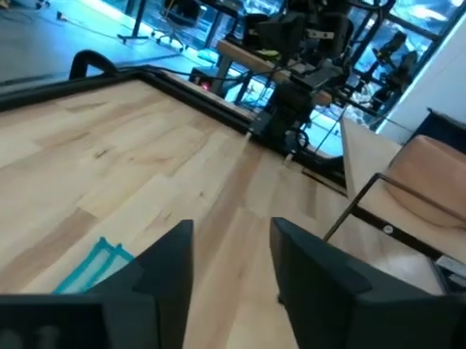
Left/right offset of the black frame rail located at x=465, y=277 with respect to the end effector?
Answer: right by 22.2 centimeters
Does the hand have to go higher or lower in its camera image to point at the black frame rail located at x=465, y=277?
Answer: down
Advance the TCP 8 centimeters along its approach direction: would it remain short of the black frame rail located at x=465, y=277? (Y/N)
Answer: Y
